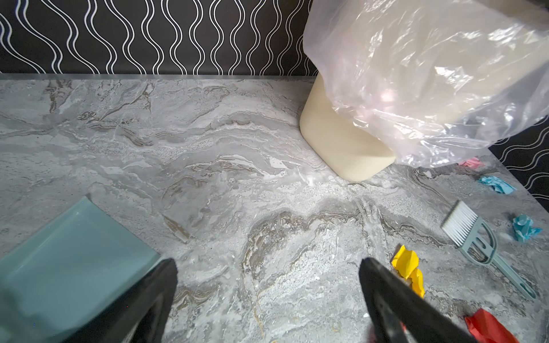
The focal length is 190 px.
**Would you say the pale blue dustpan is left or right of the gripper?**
left

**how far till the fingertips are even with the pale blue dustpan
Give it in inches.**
roughly 3.7 inches

